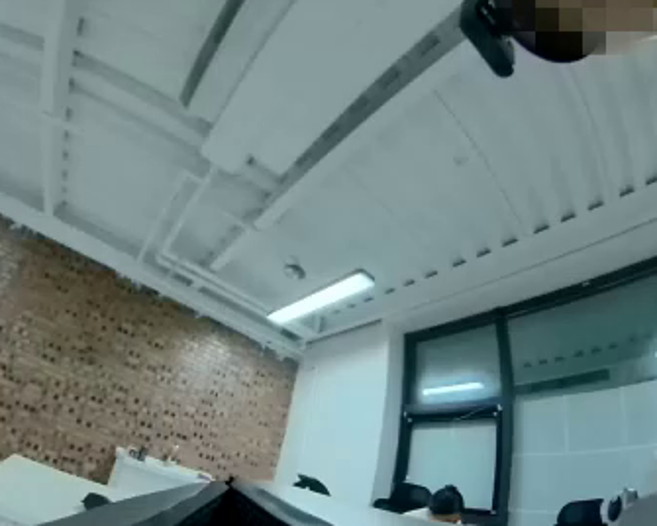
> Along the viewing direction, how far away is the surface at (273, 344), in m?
3.355 m
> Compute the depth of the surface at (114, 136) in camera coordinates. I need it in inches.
72.3 in
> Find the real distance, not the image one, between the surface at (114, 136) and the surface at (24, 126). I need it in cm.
88.5 cm
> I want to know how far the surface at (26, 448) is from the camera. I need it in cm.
119.4 cm
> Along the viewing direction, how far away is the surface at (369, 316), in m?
3.113 m
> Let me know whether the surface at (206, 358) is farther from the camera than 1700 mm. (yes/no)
yes
